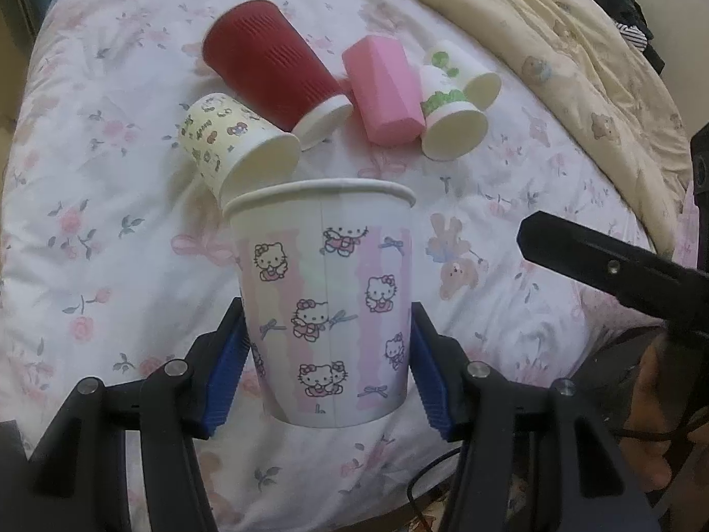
How far does the Hello Kitty cup @ (x=323, y=250) lie from the point of view of this shot, in millimeters? No need to be exact. Leave out the unit.
83
Please estimate how far the Hello Kitty cup @ (x=323, y=250) lies from the pink box @ (x=382, y=78). Report lengths in millimeters. No need to be exact. Leave out the unit.
225
Of the cartoon-print cup @ (x=240, y=152) and the pink box @ (x=382, y=78), which one is farther from the camera?
pink box
Distance from camera: which is greater, the white cup @ (x=454, y=122) or the red ribbed cup @ (x=251, y=46)?
white cup
Test: the Hello Kitty cup @ (x=323, y=250) width greater than 30 mm?
yes
